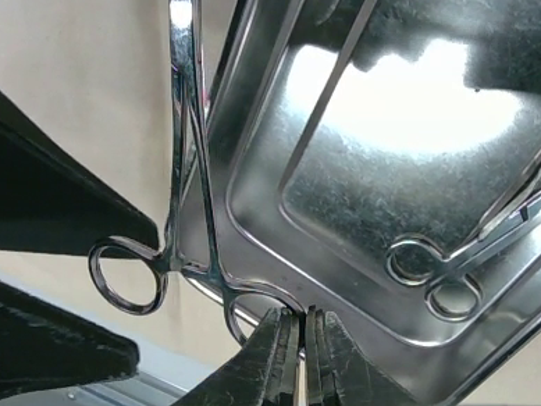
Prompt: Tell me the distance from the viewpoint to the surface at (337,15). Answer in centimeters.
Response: 22.7 centimeters

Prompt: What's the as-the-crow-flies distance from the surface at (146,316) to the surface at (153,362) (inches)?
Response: 2.0 inches

